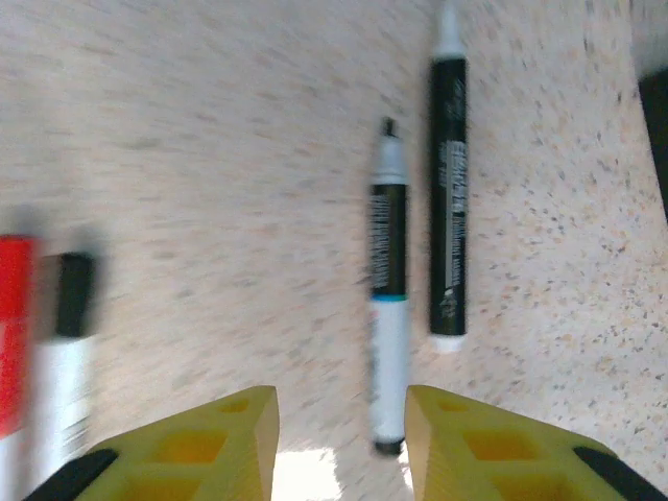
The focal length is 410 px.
Find the distance between pixel (68,154) and pixel (306,28).
[1] 11 cm
[2] 1 cm
[3] 2 cm
[4] 5 cm
1
What's the distance to pixel (259,157) from the camera position?
[1] 32 cm
[2] 16 cm
[3] 124 cm
[4] 63 cm
2
From where this photo was taken, how far away is pixel (645,312)?
[1] 18 cm
[2] 11 cm
1
Pixel (198,279): more than 7 cm from the lens or not?
[1] Yes
[2] No
1
How long would a straight line from pixel (645,312) to pixel (316,405) be?
[1] 64 cm
[2] 31 cm
[3] 131 cm
[4] 15 cm
4
Work out how far pixel (316,405) is from the camera's viewpoint.
[1] 4 cm
[2] 38 cm
[3] 17 cm
[4] 8 cm
3
What's the range from the camera to pixel (306,28)?
[1] 11 cm
[2] 7 cm
[3] 16 cm
3
